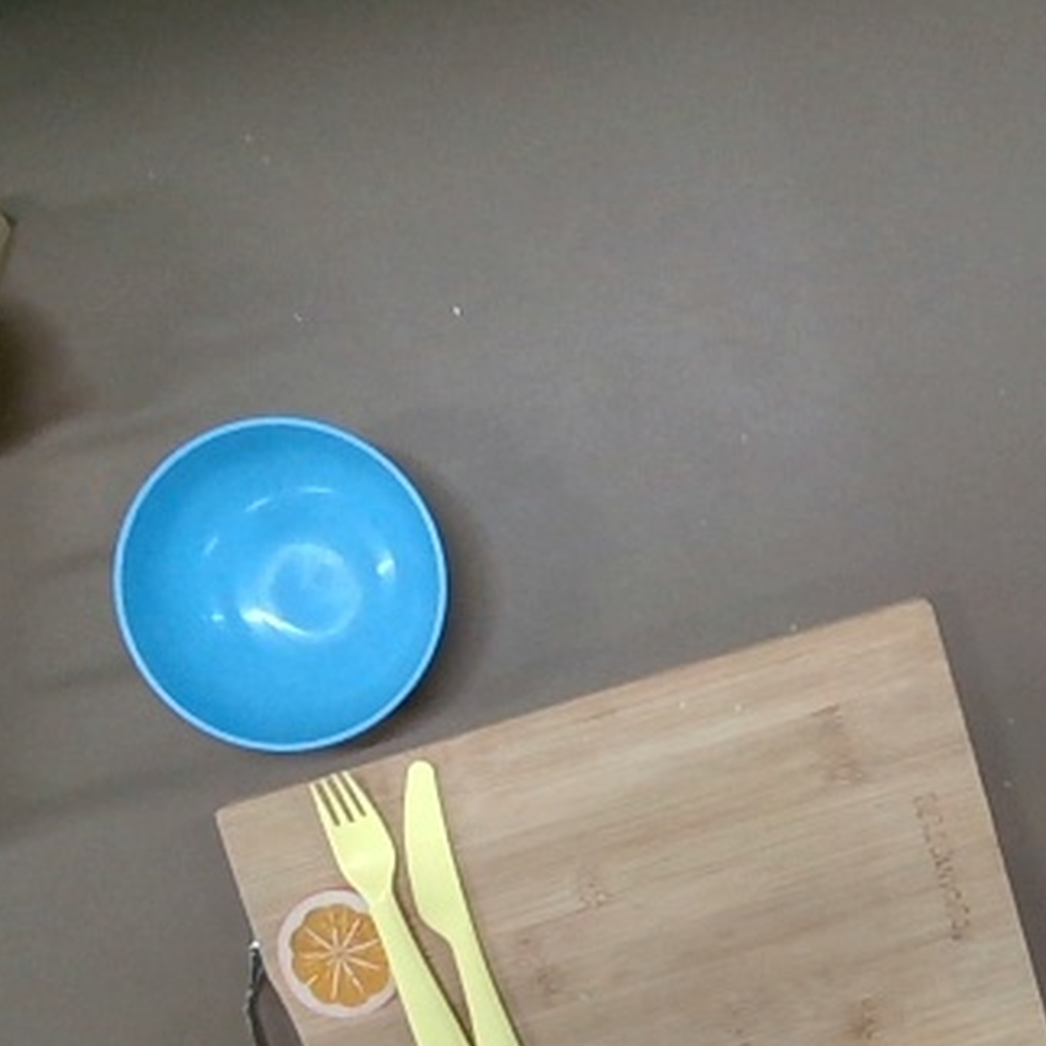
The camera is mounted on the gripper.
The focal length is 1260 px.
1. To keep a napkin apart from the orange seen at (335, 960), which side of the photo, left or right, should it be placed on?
right
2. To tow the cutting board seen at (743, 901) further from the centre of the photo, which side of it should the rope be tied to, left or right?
right
